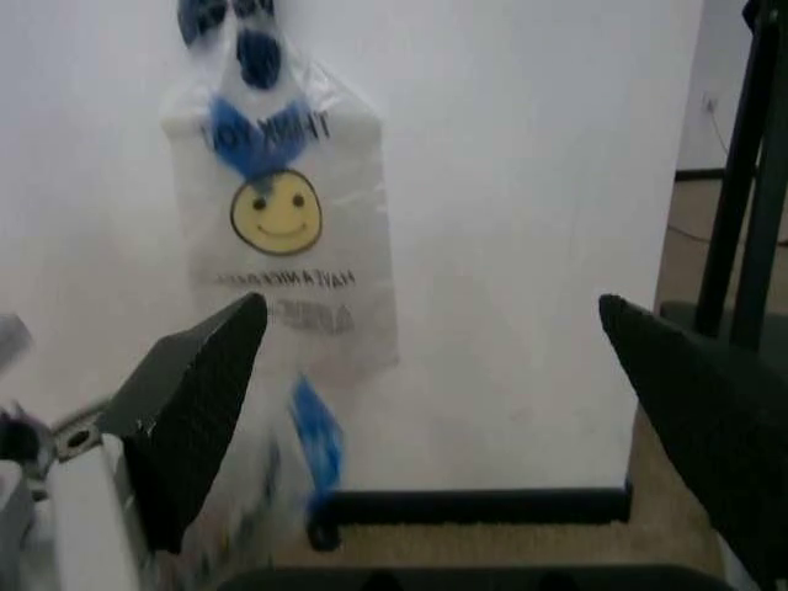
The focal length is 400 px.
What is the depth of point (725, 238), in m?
0.91
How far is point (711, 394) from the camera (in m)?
0.08
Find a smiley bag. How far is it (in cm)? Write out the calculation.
Pixel: (277, 160)
Edge pixels: (179, 210), (384, 193)
Size in pixels = √((384 - 179)² + (210 - 193)²) = 206 px
True size ≈ 28.2 cm
Distance = focal length × true size / size in pixels = 400 × 28.2 / 206 = 54.8 cm
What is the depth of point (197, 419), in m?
0.09
